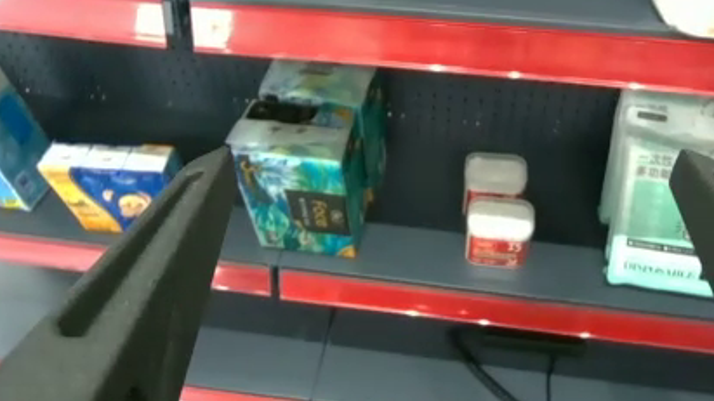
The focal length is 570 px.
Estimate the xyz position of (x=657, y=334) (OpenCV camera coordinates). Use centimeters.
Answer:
(37.5, 16.7, 67.6)

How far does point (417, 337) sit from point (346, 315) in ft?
0.457

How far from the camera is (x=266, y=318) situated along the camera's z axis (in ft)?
3.533

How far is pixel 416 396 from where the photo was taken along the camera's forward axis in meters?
0.974

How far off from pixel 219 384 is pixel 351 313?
25.6 cm

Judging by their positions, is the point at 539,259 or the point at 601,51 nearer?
the point at 601,51

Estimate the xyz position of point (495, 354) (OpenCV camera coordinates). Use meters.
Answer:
(0.255, 0.281, 1.016)

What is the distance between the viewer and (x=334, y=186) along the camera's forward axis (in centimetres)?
64.7

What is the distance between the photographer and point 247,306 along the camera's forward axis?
1.097 metres

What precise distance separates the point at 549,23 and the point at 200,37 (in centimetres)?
27.5

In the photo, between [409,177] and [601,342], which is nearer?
[409,177]

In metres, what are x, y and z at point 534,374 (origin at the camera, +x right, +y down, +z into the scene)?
(0.319, 0.311, 0.995)

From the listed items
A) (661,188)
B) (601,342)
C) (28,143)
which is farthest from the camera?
(601,342)

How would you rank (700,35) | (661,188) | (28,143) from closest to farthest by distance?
(700,35) → (661,188) → (28,143)

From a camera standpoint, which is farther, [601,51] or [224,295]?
[224,295]

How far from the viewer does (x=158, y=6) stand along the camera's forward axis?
0.469m

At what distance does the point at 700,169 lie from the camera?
0.361ft

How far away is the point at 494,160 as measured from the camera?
74.5 centimetres

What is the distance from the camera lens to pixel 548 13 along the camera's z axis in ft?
1.374

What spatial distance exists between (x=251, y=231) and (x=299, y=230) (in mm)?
92

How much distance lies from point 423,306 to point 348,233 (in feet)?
0.434

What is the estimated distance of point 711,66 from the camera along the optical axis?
1.310 ft

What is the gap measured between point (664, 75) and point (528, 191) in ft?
1.372
